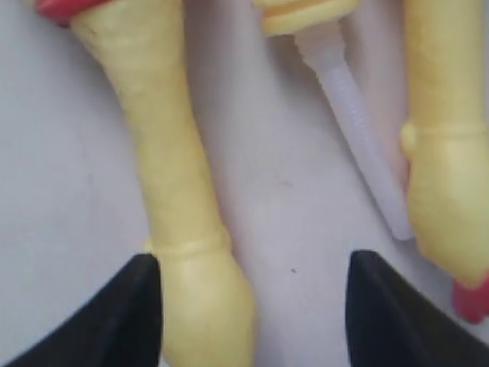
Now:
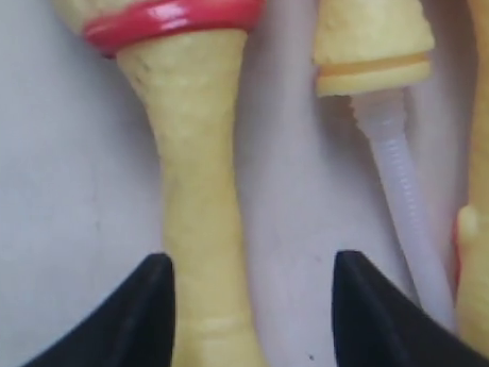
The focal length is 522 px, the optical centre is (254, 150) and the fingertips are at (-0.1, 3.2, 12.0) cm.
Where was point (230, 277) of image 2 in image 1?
[198, 206]
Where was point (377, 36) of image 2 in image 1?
out of view
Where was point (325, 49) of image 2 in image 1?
out of view
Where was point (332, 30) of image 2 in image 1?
out of view
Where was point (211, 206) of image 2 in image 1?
[173, 147]
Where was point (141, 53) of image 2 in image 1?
[87, 20]
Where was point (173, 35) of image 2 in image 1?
[112, 0]
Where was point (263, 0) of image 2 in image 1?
out of view
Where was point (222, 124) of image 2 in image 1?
[172, 75]
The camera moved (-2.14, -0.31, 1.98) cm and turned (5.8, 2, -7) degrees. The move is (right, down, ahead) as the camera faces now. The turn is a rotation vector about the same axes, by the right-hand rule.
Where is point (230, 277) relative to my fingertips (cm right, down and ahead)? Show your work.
In image 1: (198, 206)
Lens distortion: small
With the camera's turn undone = (198, 206) rotated by (-5.8, -2, 7) degrees = (169, 252)
Disparity in x = 169 - 230 = -61 px
Pixels from centre = 169 - 254 = -85 px
Depth = (focal length * move right - pixels from centre * move ahead) / disparity = (522 * (-2.14) - (-85) * 1.98) / (-61) = (-1117.08 - (-168.3)) / (-61) = -948.78 / (-61) = 15.6 cm
Right of the camera = (x - centre x) * depth / focal length = (230 - 254) * 15.6 / 522 = -0.7 cm
Down from the camera = (y - centre y) * depth / focal length = (277 - 150) * 15.6 / 522 = 3.8 cm
From the fingertips = (right, down, depth) - fingertips = (-0.7, 3.8, 15.6) - (-0.1, 3.2, 12.0) = (-0.6, 0.6, 3.6) cm
Is that point where the fingertips would close? no
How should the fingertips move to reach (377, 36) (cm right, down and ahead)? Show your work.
In image 1: out of view, so can't triangulate
Depth ~ 15.7 cm
Right of the camera = (x - centre x) * depth / focal length = (377 - 254) * 15.7 / 522 = 3.7 cm
Down from the camera = (y - centre y) * depth / focal length = (36 - 150) * 15.7 / 522 = -3.4 cm
From the fingertips = (right, down, depth) - fingertips = (3.7, -3.4, 15.7) - (-0.1, 3.2, 12.0) = (3.8, -6.6, 3.7) cm
Is that point where the fingertips would close? no
